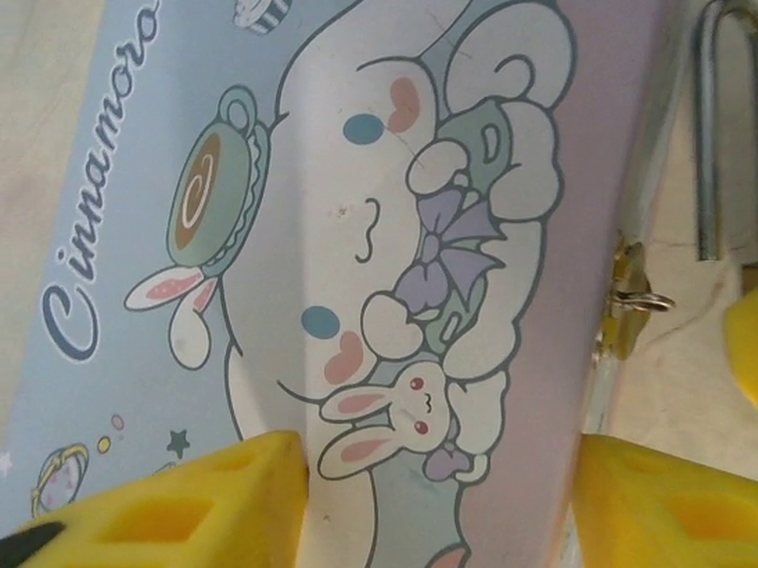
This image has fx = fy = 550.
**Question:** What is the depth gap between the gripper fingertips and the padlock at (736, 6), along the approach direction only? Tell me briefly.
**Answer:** The along-axis distance from the fingertips to the padlock at (736, 6) works out to 83mm.

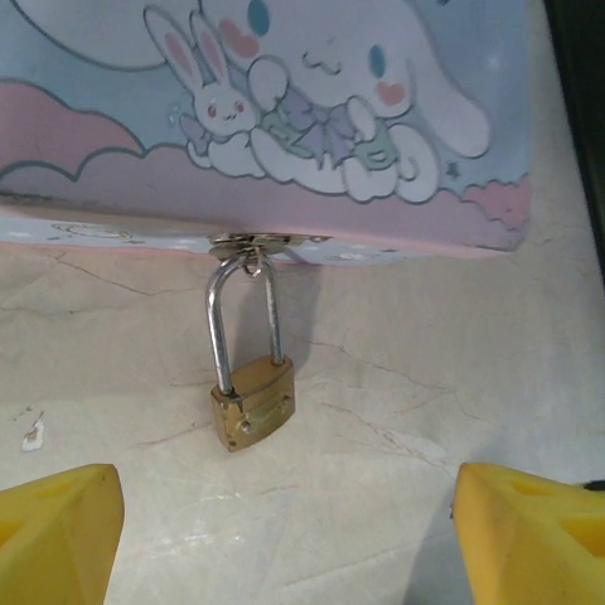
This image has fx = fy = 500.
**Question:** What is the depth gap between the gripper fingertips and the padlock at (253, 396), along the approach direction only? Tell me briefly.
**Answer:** The along-axis distance from the fingertips to the padlock at (253, 396) works out to 64mm.

